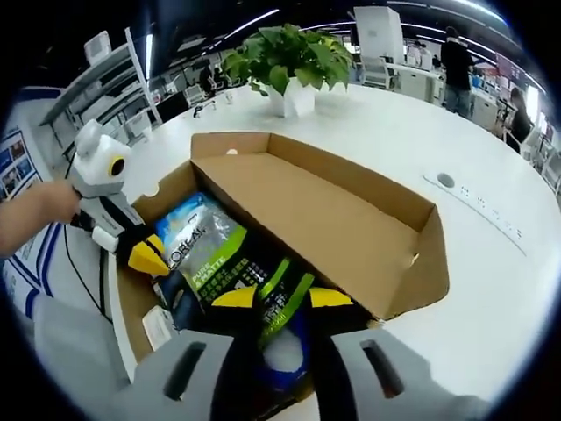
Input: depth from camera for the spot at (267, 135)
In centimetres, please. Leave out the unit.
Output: 32.7
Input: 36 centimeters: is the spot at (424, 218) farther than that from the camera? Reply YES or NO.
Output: NO
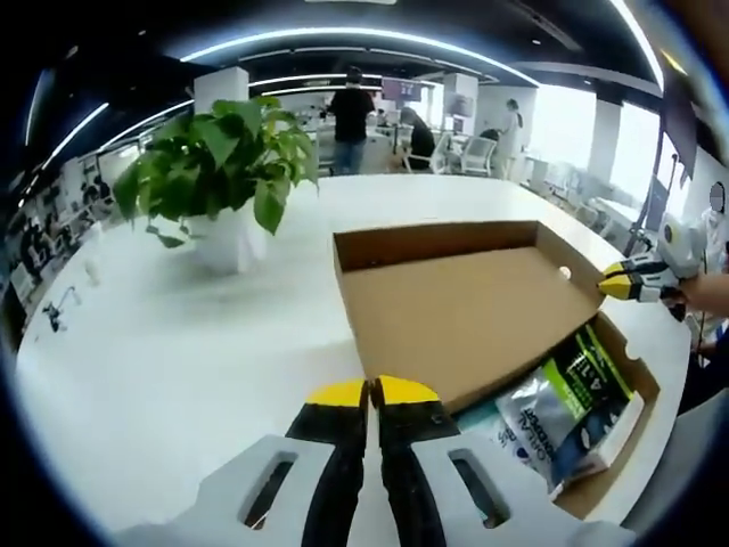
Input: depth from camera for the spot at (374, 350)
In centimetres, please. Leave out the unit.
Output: 16.5
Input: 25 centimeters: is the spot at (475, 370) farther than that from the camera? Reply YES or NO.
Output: NO
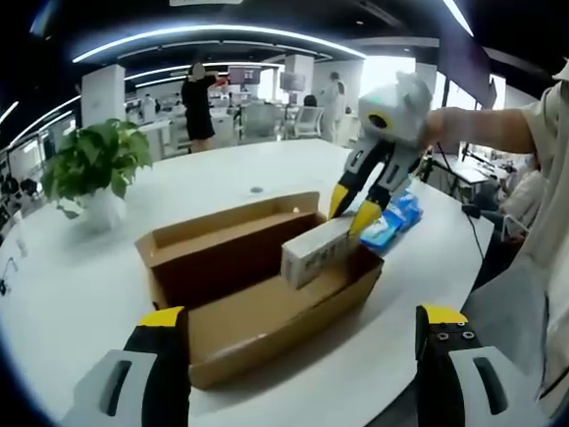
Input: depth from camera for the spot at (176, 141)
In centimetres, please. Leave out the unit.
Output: 260.8
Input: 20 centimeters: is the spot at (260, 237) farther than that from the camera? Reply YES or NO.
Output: YES
